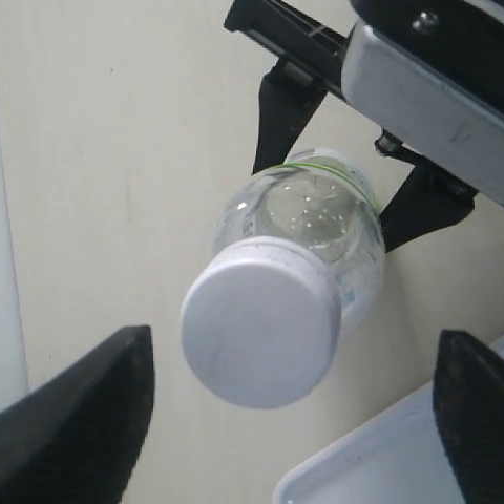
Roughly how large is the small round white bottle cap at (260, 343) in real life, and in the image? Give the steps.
True size ≈ 4.0 cm
Opposite edges: (260, 237), (260, 407)
Size in pixels = 407 - 237 = 170 px
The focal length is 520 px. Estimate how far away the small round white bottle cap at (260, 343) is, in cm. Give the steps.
Distance = focal length * true size / size in pixels = 520 * 4.0 / 170 = 12.2 cm
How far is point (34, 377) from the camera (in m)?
0.46
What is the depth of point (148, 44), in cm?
43.1
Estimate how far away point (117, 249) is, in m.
0.43
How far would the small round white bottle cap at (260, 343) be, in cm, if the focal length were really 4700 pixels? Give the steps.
Distance = focal length * true size / size in pixels = 4700 * 4.0 / 170 = 110.6 cm
